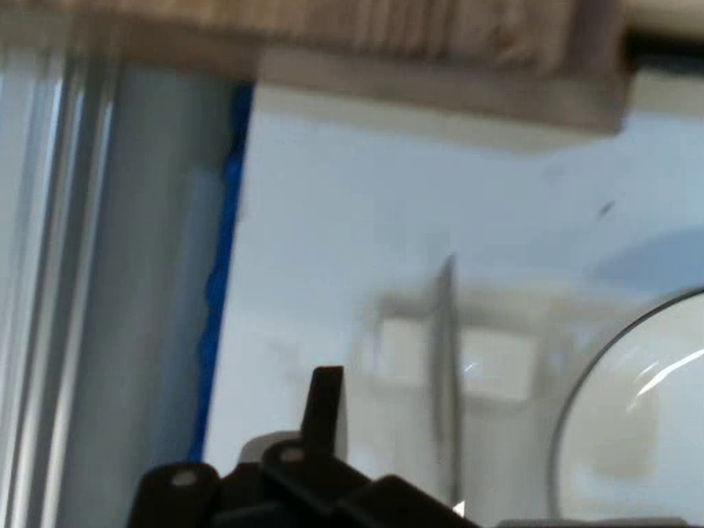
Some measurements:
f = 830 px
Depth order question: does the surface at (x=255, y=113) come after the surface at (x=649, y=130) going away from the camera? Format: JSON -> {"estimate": true}
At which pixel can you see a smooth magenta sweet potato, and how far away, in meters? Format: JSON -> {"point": null, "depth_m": null}
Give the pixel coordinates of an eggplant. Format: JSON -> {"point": null}
